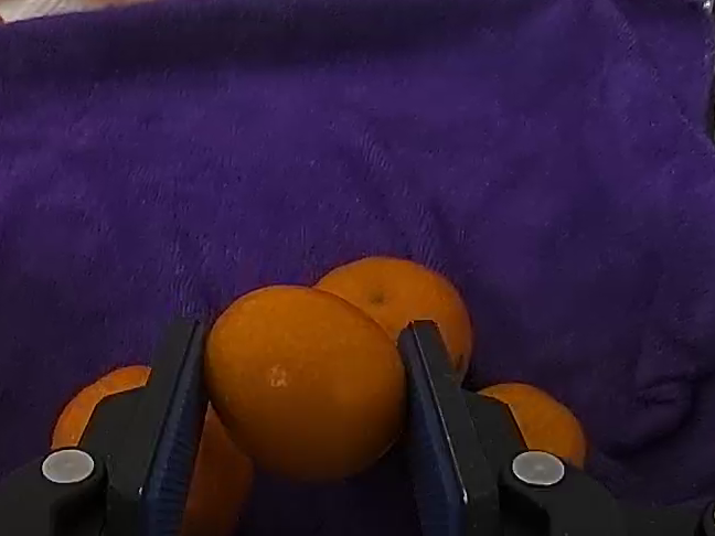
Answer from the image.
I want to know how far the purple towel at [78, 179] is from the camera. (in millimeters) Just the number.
229
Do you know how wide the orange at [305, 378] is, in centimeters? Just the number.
3.1
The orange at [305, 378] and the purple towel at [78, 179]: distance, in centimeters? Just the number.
15.6
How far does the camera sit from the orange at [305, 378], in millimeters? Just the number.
98
